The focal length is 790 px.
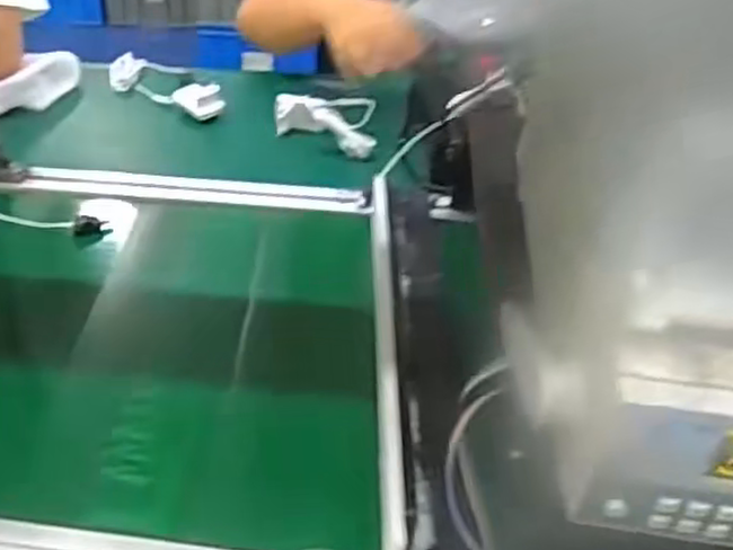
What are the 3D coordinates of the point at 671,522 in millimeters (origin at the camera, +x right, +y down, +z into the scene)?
(139, 116, 390)

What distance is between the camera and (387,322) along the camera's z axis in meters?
0.615

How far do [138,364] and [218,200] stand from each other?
21.7 centimetres

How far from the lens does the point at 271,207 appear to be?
832 mm

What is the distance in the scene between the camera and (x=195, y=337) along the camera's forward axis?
0.721 metres

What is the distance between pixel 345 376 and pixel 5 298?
0.440 m

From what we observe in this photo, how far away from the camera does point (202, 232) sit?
808mm

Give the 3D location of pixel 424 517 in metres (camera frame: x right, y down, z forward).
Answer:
(0.036, 0.156, 0.513)

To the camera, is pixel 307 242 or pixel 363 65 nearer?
pixel 307 242

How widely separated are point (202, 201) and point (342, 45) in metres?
0.239

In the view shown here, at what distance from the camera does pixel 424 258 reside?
2.529ft

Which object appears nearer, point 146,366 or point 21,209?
point 146,366

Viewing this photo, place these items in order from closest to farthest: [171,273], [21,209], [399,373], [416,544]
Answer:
1. [416,544]
2. [399,373]
3. [171,273]
4. [21,209]

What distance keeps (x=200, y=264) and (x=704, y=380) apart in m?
0.526

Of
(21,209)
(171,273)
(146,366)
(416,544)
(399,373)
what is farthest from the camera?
(21,209)

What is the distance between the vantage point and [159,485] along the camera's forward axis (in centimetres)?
54.1

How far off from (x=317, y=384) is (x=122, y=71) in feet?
2.075

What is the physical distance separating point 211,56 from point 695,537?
242.3cm

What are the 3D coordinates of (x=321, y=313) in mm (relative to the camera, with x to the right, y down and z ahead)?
(-37, 31, 630)

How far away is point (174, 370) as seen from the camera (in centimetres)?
69.3

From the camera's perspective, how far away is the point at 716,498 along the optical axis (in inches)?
15.03

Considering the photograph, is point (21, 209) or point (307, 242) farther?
point (21, 209)

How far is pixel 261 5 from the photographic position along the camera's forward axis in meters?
1.016
